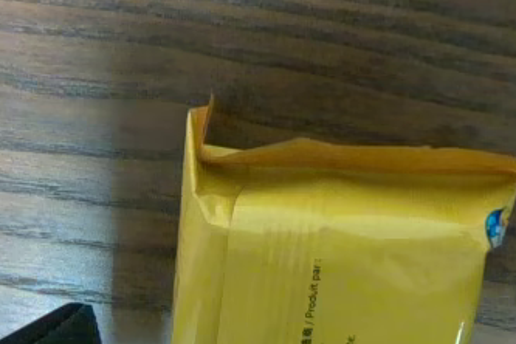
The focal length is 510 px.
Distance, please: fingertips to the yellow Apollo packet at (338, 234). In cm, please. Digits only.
3

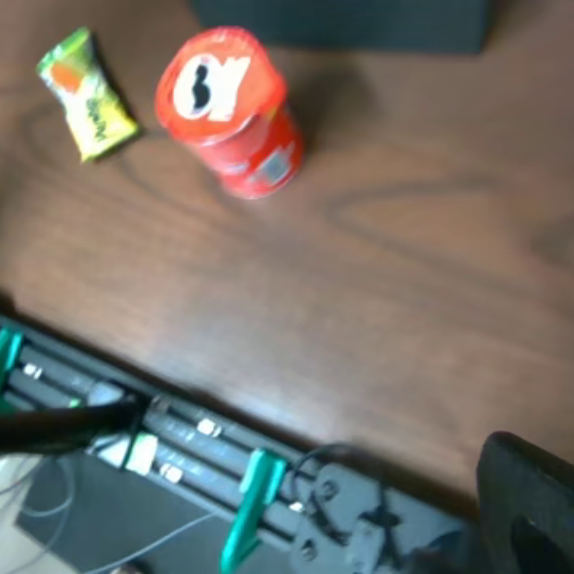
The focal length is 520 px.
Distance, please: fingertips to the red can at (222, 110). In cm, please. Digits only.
25

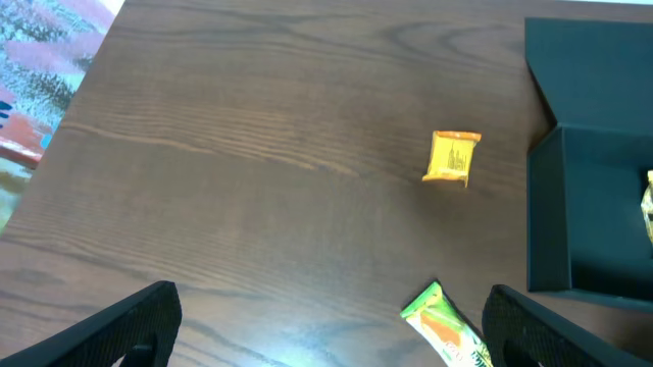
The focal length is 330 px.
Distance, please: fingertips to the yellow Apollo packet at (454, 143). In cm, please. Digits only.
39

